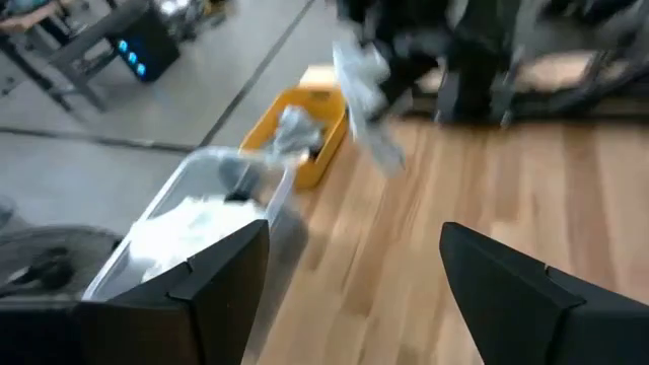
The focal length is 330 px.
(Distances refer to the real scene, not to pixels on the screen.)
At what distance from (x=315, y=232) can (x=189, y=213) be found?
20.1 centimetres

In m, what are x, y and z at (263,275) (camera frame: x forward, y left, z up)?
(0.101, 0.019, -0.028)

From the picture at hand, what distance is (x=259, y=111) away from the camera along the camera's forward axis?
7.728ft

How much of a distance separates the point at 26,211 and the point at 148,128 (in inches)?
39.33

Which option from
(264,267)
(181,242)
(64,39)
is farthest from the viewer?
(64,39)

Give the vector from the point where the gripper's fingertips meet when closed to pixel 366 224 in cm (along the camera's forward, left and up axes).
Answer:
(40.7, -5.3, -4.3)

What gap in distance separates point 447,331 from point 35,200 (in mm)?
3006

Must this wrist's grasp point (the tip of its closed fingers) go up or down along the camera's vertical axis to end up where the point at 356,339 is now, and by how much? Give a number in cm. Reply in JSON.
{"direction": "down", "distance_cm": 17.5}

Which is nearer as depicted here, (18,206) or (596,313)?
(596,313)

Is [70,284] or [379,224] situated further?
[70,284]

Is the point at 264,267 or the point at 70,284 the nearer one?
the point at 264,267

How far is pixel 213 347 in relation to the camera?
0.07 meters

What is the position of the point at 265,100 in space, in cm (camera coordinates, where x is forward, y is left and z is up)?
(241.6, 45.2, 62.1)

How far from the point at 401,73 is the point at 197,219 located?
289 millimetres

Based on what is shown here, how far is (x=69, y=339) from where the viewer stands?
0.04 metres

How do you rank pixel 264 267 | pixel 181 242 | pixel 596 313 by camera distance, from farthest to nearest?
pixel 181 242 → pixel 264 267 → pixel 596 313

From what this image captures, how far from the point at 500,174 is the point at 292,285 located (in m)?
0.36

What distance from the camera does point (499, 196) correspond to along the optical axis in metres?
0.49

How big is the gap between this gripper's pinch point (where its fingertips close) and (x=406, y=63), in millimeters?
221

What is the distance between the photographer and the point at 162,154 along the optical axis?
2327 millimetres

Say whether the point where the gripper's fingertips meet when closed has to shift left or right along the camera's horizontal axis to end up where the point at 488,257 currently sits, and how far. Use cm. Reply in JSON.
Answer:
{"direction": "right", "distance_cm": 3.0}

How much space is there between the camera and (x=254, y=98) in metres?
2.48

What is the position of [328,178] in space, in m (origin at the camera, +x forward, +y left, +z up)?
(0.599, -0.003, 0.012)

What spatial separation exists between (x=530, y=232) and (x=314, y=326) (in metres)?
0.32

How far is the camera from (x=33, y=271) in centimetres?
126.3

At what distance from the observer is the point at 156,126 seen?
260.6 centimetres

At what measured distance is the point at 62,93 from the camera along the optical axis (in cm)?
304.2
